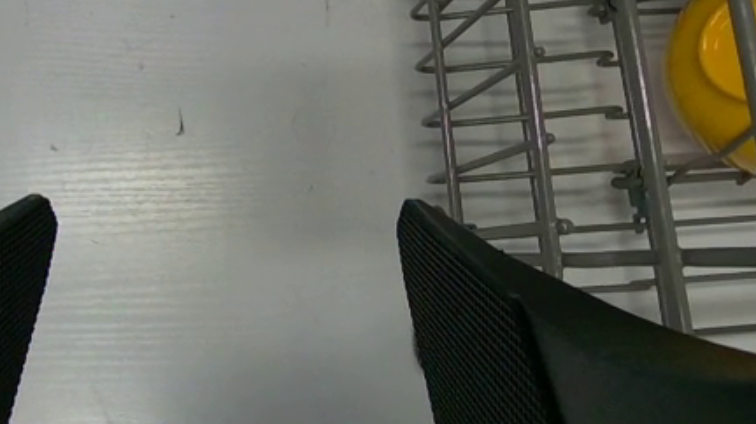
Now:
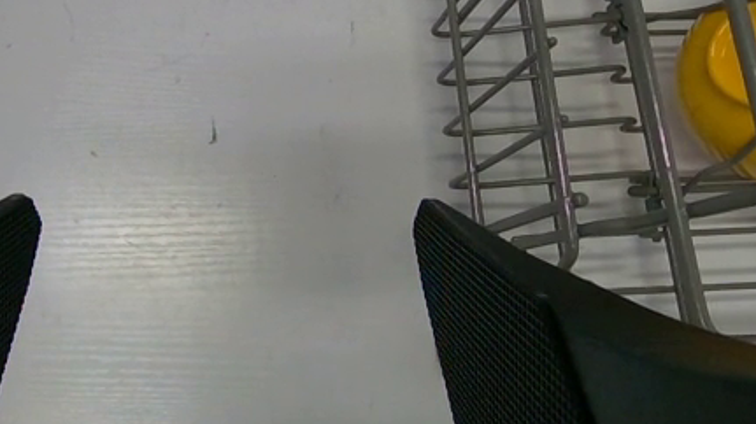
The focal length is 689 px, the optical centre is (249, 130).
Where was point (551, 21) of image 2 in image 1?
[536, 4]
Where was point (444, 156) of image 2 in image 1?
[423, 144]
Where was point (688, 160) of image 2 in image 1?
[672, 142]
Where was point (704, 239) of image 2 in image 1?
[688, 228]
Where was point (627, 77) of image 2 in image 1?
[613, 61]
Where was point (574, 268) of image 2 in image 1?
[551, 261]
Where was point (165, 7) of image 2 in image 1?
out of view
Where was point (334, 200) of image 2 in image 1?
[307, 193]
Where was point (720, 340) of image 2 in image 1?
on the gripper
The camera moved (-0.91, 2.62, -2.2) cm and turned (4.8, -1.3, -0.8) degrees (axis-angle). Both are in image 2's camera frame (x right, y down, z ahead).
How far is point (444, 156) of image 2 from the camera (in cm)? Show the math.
In image 1: (423, 144)
Lens distortion: small
Corrected for the turn = (423, 144) rotated by (-4.8, 1.3, 0.8) degrees = (440, 205)
Disparity in y = 205 - 156 = 49 px
Pixels from centre = 205 - 130 = 75 px
Depth = (focal length × move down - pixels from centre × move ahead) / disparity = (689 × 2.62 - 75 × (-2.2)) / 49 = (1805.18 - (-165)) / 49 = 1970.18 / 49 = 40.2 cm
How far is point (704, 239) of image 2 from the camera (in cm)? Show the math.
In image 1: (688, 228)
Lens distortion: small
Corrected for the turn = (688, 228) rotated by (-4.8, 1.3, 0.8) degrees = (716, 296)
Disparity in y = 296 - 239 = 57 px
Pixels from centre = 296 - 130 = 166 px
Depth = (focal length × move down - pixels from centre × move ahead) / disparity = (689 × 2.62 - 166 × (-2.2)) / 57 = (1805.18 - (-365.2)) / 57 = 2170.38 / 57 = 38.1 cm
